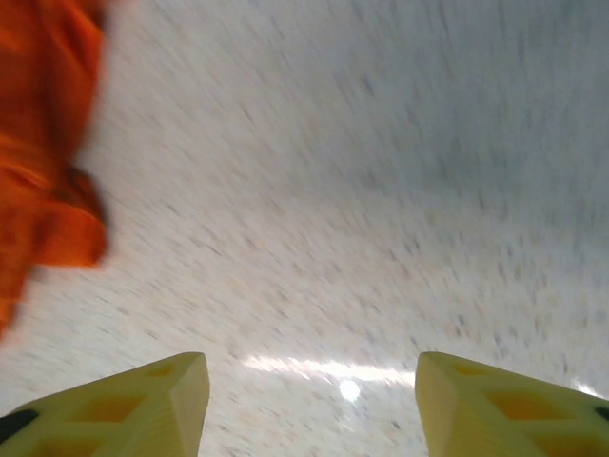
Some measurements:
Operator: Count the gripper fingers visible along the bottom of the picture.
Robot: There are two gripper fingers.
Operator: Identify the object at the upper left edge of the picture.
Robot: It is a crumpled piece of orange fabric, possibly a garment.
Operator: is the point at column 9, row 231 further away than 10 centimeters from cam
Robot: yes
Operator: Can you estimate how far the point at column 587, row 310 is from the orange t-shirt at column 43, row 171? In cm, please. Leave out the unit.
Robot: 24.0
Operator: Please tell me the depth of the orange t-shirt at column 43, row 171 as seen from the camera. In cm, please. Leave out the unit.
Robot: 18.0
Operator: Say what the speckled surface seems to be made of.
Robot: It seems to be made of polished stone, such as granite, or a similar stone-like material.
